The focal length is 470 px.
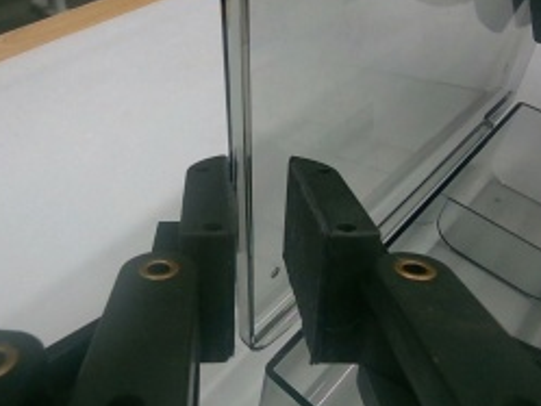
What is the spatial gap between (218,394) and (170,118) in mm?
162

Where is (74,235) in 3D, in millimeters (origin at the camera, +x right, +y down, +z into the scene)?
(-88, 15, 204)

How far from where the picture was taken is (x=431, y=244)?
0.217m

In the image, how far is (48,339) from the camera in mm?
169

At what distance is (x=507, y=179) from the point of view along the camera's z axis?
250 mm

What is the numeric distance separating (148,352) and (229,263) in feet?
0.083

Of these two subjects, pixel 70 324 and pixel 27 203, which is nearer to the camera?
pixel 70 324

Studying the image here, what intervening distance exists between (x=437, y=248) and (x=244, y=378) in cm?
10.5

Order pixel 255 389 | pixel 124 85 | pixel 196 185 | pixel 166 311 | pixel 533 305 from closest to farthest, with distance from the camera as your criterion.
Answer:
pixel 166 311
pixel 196 185
pixel 255 389
pixel 533 305
pixel 124 85

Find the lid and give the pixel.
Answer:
(374, 87)

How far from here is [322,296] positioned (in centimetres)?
7.9

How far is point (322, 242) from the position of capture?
3.07 inches

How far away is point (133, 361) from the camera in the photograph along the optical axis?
5.5 centimetres

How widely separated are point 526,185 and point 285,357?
0.177 metres

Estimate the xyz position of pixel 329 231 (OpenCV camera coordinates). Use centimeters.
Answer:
(0.9, 0.5, 7.8)

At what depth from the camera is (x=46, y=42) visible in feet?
1.097

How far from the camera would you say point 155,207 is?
0.221m

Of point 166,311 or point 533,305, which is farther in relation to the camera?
point 533,305
